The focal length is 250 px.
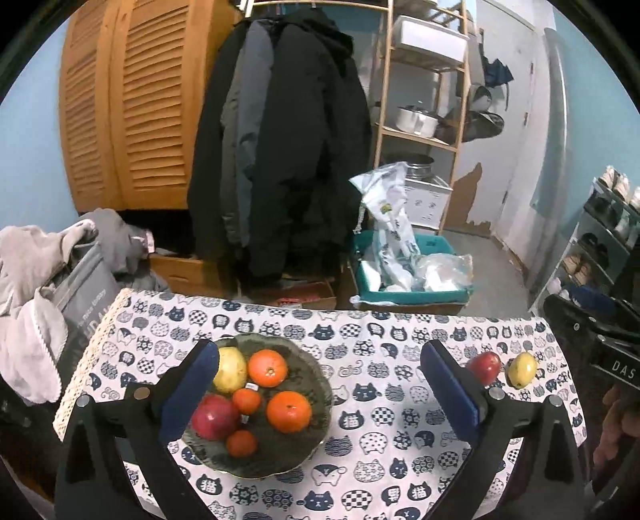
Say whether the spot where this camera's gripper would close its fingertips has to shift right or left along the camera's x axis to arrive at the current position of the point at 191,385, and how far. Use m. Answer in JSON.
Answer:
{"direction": "left", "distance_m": 0.050}

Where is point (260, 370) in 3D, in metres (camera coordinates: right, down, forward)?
(-0.089, 0.155, 0.350)

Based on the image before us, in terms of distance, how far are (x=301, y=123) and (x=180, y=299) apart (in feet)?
1.552

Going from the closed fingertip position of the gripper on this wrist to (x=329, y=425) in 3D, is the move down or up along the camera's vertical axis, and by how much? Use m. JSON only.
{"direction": "down", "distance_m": 0.174}

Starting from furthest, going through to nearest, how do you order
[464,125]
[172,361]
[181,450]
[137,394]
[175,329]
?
[464,125] → [175,329] → [172,361] → [181,450] → [137,394]

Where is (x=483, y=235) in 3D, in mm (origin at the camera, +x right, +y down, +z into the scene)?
(1384, -293, 1704)

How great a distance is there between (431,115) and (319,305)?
779 mm

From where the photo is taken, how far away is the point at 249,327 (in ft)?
1.490

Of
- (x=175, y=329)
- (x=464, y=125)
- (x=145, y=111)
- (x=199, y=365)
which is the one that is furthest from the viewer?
(x=464, y=125)

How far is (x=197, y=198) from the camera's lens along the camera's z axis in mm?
585

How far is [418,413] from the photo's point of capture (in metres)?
0.338

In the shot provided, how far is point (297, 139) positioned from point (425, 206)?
0.514 metres

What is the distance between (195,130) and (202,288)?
1.917ft

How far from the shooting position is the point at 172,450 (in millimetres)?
252

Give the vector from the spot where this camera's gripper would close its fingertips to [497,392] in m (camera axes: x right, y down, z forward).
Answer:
(0.064, 0.009, -0.068)

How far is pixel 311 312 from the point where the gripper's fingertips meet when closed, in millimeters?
361

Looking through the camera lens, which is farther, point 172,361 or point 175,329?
point 175,329

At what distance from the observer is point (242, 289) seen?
99.3 cm

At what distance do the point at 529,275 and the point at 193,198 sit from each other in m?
1.912

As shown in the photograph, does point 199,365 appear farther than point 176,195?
No

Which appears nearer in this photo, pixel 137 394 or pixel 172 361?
pixel 137 394

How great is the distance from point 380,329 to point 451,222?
160.1cm

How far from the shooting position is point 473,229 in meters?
1.693

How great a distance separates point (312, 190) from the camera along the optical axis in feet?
2.145

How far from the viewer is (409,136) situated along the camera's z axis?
2.230 ft

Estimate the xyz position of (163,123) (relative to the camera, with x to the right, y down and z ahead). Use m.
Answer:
(-0.446, -0.425, 0.511)

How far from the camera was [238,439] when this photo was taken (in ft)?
0.874
